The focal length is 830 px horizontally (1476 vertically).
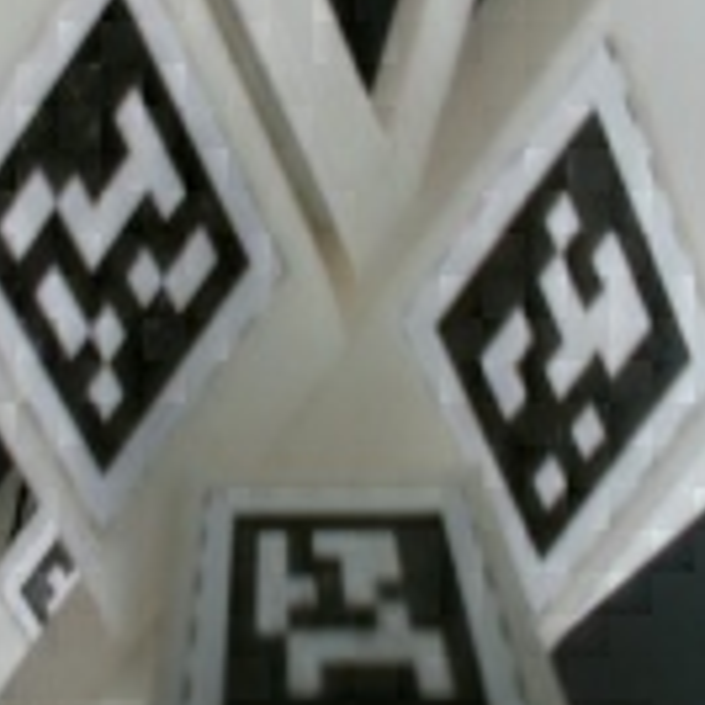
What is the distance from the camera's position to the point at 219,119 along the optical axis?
8.1 cm

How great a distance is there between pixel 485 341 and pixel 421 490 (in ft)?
0.048

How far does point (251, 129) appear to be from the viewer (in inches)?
3.23

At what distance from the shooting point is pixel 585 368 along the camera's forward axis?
3.63 inches

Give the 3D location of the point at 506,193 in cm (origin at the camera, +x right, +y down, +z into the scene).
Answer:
(1.6, -0.9, 8.8)

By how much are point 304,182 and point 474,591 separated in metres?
0.031

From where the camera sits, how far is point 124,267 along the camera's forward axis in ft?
0.255

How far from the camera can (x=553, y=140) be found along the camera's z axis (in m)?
0.088

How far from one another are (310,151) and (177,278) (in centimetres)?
1.6

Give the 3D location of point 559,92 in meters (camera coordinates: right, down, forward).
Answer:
(0.021, -0.015, 0.087)

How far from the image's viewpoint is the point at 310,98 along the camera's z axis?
0.280 feet

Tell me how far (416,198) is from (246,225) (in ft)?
0.062

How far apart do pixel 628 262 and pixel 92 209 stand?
5.5 cm

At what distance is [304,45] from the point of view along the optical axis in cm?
8.4

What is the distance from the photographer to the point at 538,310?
9.0 centimetres

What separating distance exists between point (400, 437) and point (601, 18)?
3.1 cm

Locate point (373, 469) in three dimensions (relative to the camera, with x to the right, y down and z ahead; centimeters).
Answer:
(0.2, 0.7, 8.5)

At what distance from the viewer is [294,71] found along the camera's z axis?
8.4 centimetres
